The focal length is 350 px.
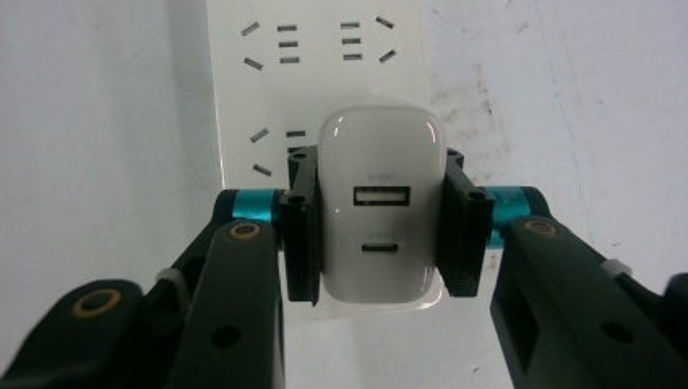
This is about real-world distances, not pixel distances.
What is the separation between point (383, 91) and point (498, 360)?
0.486 ft

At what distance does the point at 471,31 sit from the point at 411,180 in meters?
0.121

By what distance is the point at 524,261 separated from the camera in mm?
68

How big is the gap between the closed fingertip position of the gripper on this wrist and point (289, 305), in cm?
5.3

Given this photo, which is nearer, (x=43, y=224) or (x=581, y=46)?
(x=43, y=224)

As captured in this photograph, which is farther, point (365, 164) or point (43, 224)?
point (43, 224)

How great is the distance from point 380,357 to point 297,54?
0.147 metres

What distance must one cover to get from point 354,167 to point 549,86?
142 mm

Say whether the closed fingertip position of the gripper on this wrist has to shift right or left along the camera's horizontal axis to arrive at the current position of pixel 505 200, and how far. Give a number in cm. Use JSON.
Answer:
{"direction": "right", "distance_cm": 3.2}

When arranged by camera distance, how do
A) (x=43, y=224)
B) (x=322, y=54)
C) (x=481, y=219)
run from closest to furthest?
(x=481, y=219), (x=322, y=54), (x=43, y=224)

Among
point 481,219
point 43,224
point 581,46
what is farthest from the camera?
point 581,46

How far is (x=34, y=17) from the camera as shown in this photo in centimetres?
15.8

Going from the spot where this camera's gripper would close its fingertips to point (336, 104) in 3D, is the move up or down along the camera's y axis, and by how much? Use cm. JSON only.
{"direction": "up", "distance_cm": 4.2}

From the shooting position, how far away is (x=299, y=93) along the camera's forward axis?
139mm

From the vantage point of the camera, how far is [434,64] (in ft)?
0.572

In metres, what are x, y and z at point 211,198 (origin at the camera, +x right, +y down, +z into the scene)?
(-0.062, 0.002, 0.166)

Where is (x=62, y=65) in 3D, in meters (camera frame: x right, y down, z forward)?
(-0.128, -0.058, 0.159)

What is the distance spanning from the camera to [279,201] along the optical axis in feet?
0.271

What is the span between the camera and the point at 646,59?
185mm

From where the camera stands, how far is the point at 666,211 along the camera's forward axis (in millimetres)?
188

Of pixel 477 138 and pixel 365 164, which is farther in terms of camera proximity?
pixel 477 138

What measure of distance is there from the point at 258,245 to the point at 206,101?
0.118 m

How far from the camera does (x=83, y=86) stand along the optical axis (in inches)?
6.30

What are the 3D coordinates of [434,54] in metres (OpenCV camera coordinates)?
(0.045, -0.069, 0.174)

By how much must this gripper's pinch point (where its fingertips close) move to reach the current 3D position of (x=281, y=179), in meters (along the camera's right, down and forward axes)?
(-0.033, -0.012, 0.027)

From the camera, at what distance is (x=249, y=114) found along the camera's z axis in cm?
13.8

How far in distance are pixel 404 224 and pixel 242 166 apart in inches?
2.83
